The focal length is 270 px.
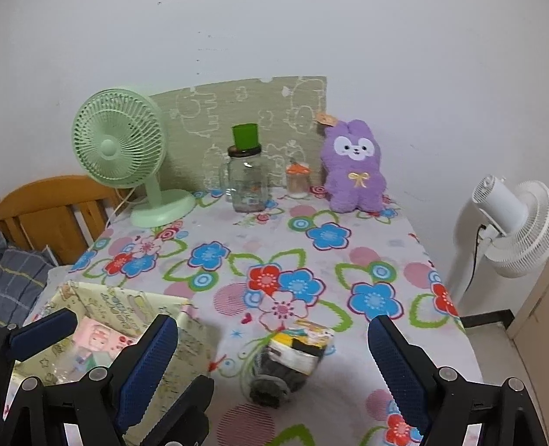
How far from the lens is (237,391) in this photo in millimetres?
244

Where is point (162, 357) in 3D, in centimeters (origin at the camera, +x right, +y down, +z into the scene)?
(-4.4, 5.2, 8.9)

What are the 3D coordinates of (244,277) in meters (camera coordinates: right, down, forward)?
(-0.047, 0.083, 0.404)

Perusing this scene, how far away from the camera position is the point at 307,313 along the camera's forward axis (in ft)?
1.102

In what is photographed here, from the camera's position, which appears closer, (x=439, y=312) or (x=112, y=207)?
(x=439, y=312)

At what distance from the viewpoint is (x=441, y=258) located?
0.784 metres

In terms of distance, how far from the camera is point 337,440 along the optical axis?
0.618 ft

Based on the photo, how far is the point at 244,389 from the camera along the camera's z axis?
247mm

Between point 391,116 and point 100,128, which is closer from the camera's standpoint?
point 100,128

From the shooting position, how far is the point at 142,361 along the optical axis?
0.074m

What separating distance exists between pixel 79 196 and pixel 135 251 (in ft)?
1.423

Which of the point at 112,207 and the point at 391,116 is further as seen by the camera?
the point at 112,207

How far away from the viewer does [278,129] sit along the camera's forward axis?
62.8 cm

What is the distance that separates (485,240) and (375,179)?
371 mm

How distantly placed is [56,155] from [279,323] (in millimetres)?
891

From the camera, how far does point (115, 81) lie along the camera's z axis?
559 mm

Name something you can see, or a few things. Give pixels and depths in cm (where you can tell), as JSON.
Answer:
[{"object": "pink pack", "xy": [101, 340], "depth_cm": 25.0}, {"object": "purple plush rabbit", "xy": [354, 168], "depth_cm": 53.6}, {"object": "green desk fan", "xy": [122, 147], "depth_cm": 42.8}, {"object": "wooden bed headboard", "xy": [47, 209], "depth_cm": 73.3}, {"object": "small jar", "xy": [298, 178], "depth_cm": 59.6}, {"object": "white floor fan", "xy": [517, 226]}]

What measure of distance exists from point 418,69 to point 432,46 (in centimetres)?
8.2
